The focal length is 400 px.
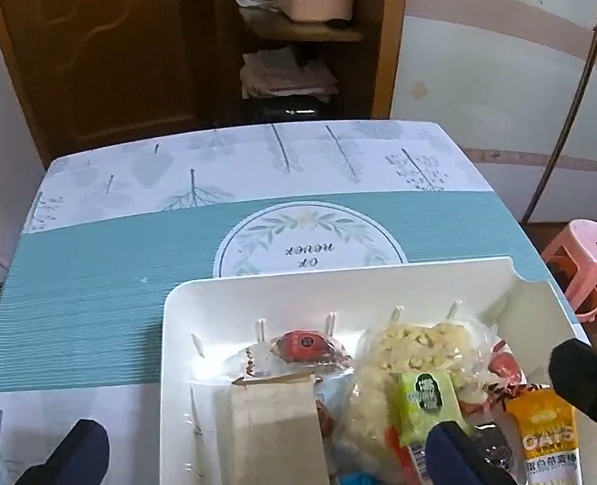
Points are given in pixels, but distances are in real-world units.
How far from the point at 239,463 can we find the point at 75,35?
159.9cm

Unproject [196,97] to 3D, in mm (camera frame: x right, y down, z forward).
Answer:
(-406, -617, 1557)

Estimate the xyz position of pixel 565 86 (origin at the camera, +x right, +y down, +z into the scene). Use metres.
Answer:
(0.906, -0.573, 1.066)

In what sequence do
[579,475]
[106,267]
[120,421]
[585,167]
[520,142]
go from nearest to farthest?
[579,475]
[120,421]
[106,267]
[520,142]
[585,167]

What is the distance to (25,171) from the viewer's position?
4.484 feet

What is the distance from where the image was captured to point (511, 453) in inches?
8.09

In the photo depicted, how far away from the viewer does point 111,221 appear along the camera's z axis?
0.454 metres

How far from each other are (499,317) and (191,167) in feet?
1.390

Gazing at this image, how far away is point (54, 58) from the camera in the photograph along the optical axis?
1248 mm

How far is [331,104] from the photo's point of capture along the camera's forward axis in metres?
1.304

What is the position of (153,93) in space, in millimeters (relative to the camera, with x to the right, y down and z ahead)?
(-570, -635, 1490)

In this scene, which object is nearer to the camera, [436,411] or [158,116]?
[436,411]

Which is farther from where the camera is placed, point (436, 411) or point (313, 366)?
point (313, 366)

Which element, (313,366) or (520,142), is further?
(520,142)

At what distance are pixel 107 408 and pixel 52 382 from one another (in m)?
0.067

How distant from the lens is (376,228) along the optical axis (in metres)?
0.457

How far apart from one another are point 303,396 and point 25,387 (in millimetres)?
267

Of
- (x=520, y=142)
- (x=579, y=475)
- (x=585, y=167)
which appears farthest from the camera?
(x=585, y=167)

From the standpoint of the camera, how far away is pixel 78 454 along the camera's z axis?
0.077 m

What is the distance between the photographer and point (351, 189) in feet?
1.666

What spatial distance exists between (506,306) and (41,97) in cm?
173.2

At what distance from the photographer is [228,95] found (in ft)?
5.084

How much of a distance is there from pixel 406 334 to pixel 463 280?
6.8 centimetres
